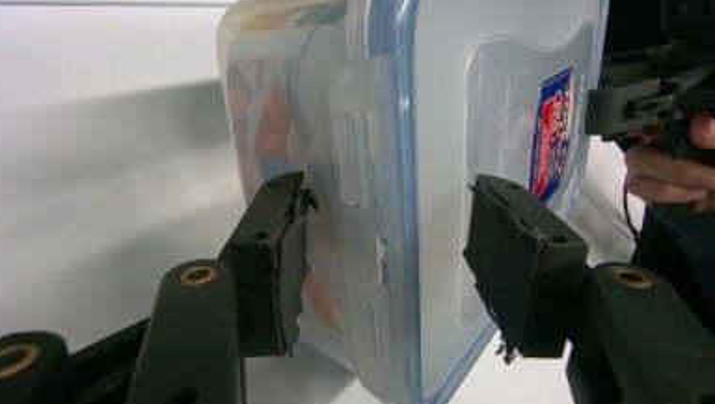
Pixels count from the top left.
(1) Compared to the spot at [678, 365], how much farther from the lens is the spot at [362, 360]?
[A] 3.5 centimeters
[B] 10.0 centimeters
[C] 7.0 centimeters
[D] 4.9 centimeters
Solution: C
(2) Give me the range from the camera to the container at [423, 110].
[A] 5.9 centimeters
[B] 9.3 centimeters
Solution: B
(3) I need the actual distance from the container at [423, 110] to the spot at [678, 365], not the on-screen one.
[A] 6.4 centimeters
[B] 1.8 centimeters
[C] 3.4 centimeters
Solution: A
